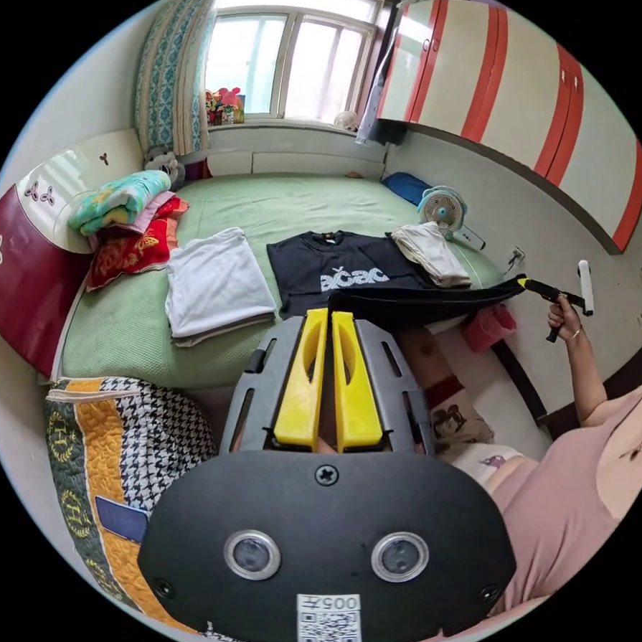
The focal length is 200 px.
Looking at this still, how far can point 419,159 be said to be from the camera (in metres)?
1.205

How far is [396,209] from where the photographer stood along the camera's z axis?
1.092 m

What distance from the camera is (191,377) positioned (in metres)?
0.403

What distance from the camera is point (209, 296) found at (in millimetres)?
442

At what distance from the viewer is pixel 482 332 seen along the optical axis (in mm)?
965

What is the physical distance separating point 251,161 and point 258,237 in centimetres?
107.1

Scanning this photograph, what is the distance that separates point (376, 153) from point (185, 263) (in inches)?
73.25

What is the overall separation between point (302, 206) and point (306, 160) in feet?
2.628

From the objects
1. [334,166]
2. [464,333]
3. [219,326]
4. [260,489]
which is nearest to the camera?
[260,489]

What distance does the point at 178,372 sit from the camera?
15.28 inches

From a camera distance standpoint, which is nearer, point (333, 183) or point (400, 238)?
point (400, 238)

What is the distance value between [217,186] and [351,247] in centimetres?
103.2

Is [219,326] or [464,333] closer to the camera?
[219,326]

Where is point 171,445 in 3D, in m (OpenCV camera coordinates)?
(-0.351, 0.286, 0.337)

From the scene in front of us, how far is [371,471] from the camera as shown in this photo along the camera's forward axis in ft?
0.152

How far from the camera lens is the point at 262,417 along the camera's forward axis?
0.067 metres

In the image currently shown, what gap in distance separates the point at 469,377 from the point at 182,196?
2.077 meters

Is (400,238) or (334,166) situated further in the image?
(334,166)

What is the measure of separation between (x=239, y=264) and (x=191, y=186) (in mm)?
1136

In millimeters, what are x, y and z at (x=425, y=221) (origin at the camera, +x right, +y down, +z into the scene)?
(566, -548, 928)

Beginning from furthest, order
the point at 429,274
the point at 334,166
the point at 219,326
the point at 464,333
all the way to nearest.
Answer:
the point at 334,166, the point at 464,333, the point at 429,274, the point at 219,326

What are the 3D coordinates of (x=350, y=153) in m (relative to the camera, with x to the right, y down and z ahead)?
(0.234, -1.433, 1.364)

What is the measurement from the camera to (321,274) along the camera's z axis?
62.0 cm
